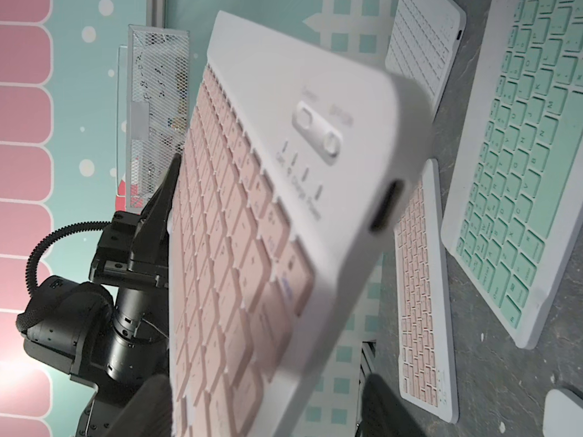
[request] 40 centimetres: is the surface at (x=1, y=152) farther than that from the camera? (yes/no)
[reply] yes
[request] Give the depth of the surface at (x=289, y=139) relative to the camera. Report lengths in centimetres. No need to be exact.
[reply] 8 centimetres
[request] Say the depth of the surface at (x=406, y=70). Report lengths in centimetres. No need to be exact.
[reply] 53 centimetres
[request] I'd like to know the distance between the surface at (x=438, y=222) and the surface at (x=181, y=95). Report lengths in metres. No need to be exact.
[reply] 0.38 metres
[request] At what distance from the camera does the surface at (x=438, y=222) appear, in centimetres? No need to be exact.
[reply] 41 centimetres
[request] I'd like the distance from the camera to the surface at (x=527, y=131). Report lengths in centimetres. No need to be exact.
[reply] 27 centimetres
